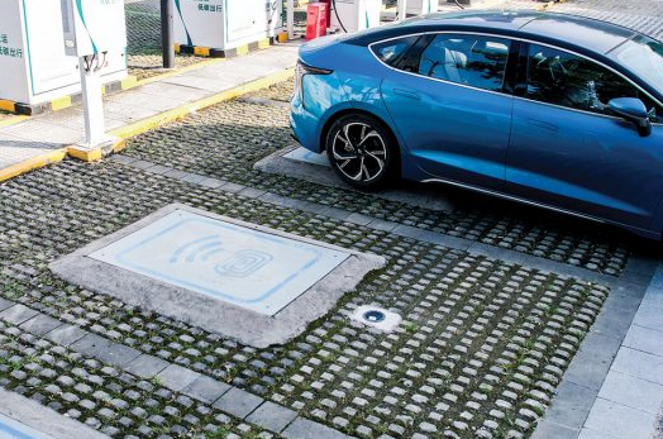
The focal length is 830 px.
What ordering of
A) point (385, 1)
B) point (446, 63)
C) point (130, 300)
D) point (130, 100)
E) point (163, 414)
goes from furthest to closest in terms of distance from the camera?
point (385, 1)
point (130, 100)
point (446, 63)
point (130, 300)
point (163, 414)

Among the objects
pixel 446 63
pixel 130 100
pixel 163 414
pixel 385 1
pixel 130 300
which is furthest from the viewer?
pixel 385 1

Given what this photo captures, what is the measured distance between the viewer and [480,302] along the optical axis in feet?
19.5

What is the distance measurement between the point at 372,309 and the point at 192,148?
379cm

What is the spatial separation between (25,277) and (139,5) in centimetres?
1253

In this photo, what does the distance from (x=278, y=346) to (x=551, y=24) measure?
3.76 metres

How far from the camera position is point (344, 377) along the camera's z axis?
196 inches

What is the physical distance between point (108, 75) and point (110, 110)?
0.96 m

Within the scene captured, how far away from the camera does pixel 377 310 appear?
574cm

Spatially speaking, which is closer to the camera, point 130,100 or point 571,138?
point 571,138

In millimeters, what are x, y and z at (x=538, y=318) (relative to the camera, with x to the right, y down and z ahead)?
(1405, 674, 5781)

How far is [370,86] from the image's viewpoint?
24.1 feet

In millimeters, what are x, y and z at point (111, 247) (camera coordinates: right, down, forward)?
(-1726, 219, 6409)

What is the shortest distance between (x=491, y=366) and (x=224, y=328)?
171 cm

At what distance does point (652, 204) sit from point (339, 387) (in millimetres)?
3061

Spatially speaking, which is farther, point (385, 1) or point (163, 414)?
point (385, 1)

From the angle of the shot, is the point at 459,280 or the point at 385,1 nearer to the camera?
the point at 459,280

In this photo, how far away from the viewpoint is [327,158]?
8395 mm

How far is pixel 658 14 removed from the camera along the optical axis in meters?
18.1

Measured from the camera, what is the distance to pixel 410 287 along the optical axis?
6.09 m

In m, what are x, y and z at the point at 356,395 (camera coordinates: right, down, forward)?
(0.14, 1.02, 4.82)

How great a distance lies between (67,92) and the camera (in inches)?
390

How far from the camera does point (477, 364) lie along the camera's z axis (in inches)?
205
